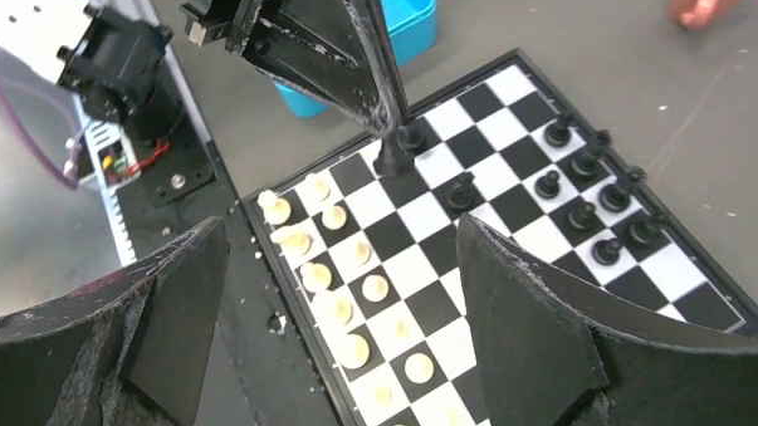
Input: With respect to the picture, does the board @ (483, 125) head down or up to reach the small black pawn @ (605, 250)?
Output: down
Input: To bring the small black pawn @ (605, 250) to the board @ (483, 125), is the motion to the right or to the left in the image?
Output: left
